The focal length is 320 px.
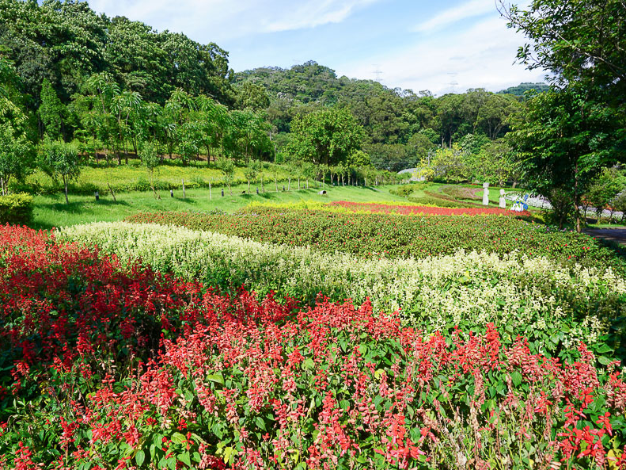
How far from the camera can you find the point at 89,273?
5445 mm

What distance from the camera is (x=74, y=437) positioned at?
2.44 m

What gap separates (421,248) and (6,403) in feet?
27.6

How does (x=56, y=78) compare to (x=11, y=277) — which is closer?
(x=11, y=277)

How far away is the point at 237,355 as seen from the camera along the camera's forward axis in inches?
113

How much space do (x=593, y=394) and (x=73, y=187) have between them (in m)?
25.1

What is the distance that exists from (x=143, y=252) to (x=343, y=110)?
4853cm

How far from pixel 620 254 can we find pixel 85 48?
53668 mm

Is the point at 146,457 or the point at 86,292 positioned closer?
the point at 146,457

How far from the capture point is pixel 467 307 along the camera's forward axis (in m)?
4.03

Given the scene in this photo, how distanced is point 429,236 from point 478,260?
130 inches

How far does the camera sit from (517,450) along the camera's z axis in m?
2.62

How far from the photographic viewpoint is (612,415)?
8.43 ft

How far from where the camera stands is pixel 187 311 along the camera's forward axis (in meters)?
4.16

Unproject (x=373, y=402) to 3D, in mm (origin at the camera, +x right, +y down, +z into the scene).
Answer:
(502, 1410, 2708)

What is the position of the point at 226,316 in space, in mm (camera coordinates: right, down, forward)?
(-1029, 968, 3726)

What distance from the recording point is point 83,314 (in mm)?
4047

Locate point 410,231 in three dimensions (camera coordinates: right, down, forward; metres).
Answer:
(3.03, -0.12, 10.12)

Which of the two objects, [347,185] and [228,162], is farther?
[347,185]

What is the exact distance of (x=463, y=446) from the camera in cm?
231

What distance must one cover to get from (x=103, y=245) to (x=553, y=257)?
10972 mm

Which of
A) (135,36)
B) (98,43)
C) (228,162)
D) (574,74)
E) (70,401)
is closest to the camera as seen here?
(70,401)

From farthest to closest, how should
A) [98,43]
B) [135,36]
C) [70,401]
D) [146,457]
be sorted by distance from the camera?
[135,36], [98,43], [70,401], [146,457]
